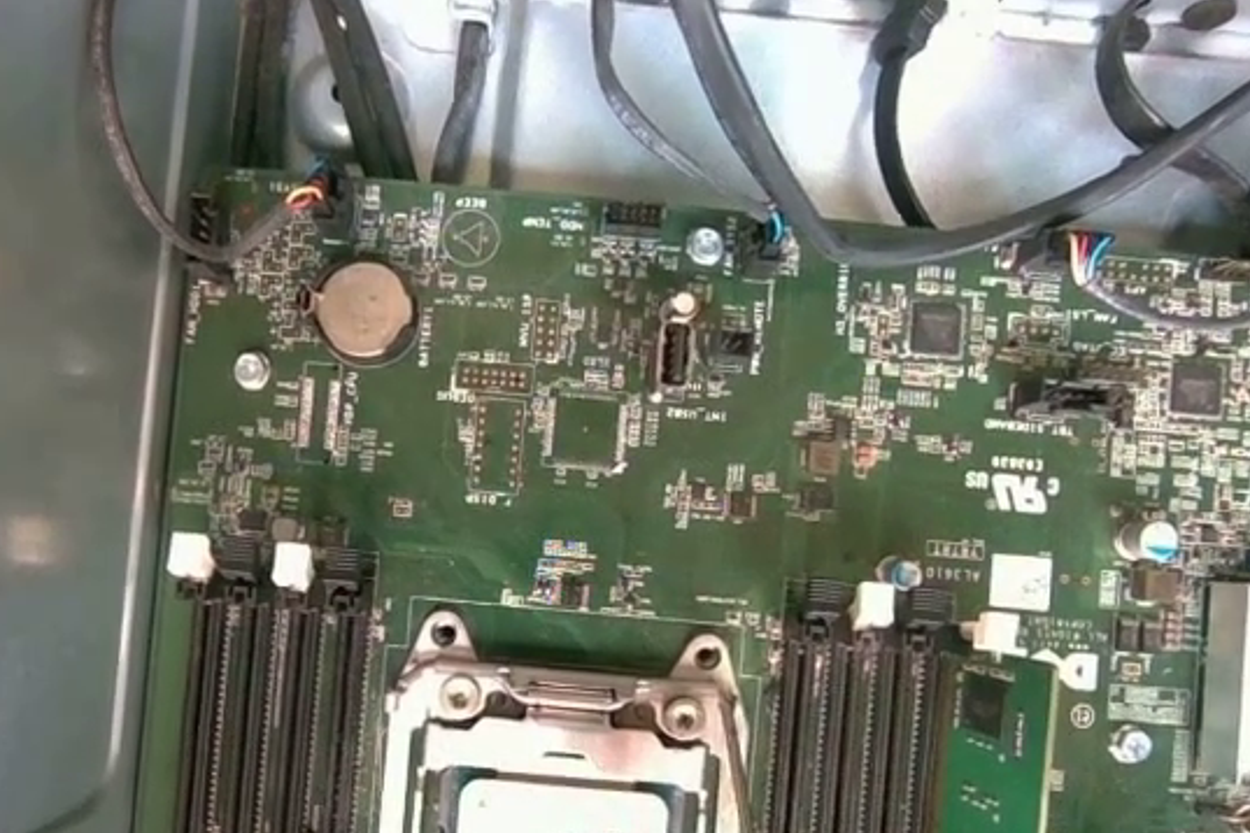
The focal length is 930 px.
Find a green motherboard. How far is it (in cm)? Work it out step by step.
Position in the image: (955, 501)
Opposite edges: (157, 619), (1209, 626)
Apparent span = √((1209 − 157)² + (626 − 619)²) = 1052 px
Real span ≈ 22.6 cm
Distance = focal length × real span ÷ apparent span = 930 × 22.6 ÷ 1052 = 20.0 cm
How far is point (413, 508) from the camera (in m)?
0.197
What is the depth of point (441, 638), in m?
0.198
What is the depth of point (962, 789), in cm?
18.2
